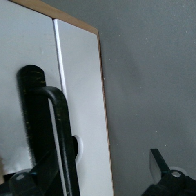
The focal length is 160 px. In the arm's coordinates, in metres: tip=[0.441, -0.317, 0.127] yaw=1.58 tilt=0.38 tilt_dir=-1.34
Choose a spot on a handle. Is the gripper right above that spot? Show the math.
Handle: pixel (59, 135)
Going straight down, the gripper lands at: (135, 121)
Gap right in the image ≈ -0.027 m
Gap up in the image ≈ 0.035 m (as if seen from straight overhead; perspective puts the point's pixel below the landing spot)
Image right, in the arm's axes = (cos(yaw), sin(yaw)) = (cos(1.58), sin(1.58)) = (-0.009, 1.000)
Image up, in the arm's axes = (-sin(yaw), cos(yaw)) = (-1.000, -0.009)
Move = gap right × image right + gap up × image up = -0.027 × (-0.009, 1.000) + 0.035 × (-1.000, -0.009) = (-0.035, -0.027) m
Target = tip + move = (0.441, -0.317) + (-0.035, -0.027) = (0.406, -0.344) m
Length of the move = √((-0.035)² + (-0.027)²) = 0.044 m
Lined up (within 0.02 m)? 0.044 ≥ 0.02, so no
